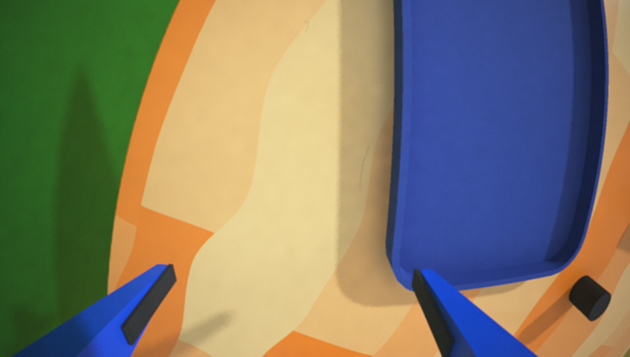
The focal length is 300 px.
The sideways and vertical offset from the gripper's axis to the tray at (495, 137) is 4.0 in to the right and 1.8 in up.
From the fingertips, the distance to the cap at (589, 297) comes to 8.7 in.
In this image, the point at (374, 254) sits on the gripper's right.
Looking down the gripper's axis, the fingertips are behind the point at (312, 249) by 2.1 in.
